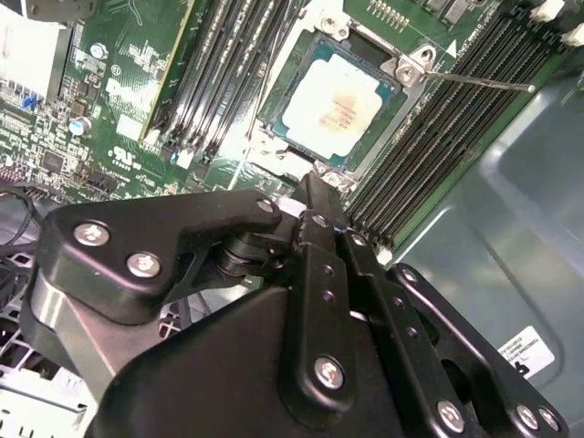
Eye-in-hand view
Q: How far is the surface at (316,305) located from the linkage bars @ (138,247)?
A: 4.0 cm
Q: Which would the camera see as farther away: the surface at (462,39) or the linkage bars @ (138,247)?
A: The surface at (462,39)
Q: Can you tell how far the surface at (26,104) is from the camera?
A: 20.6 cm
Q: Compute the depth of the surface at (316,305) in camera coordinates.
A: 8.1 cm
Q: please estimate depth for the surface at (407,76)
A: 18.8 cm
